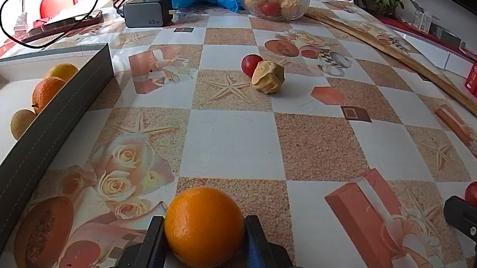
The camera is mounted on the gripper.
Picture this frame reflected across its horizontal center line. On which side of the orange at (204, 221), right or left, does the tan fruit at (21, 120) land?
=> Left.
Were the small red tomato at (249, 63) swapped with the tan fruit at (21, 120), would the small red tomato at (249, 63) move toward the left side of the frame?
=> Yes.
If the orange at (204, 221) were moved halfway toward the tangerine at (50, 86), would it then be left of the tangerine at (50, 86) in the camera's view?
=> No.
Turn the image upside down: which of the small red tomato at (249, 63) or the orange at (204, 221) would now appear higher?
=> The orange.
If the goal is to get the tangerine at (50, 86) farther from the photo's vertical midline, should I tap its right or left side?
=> Right.
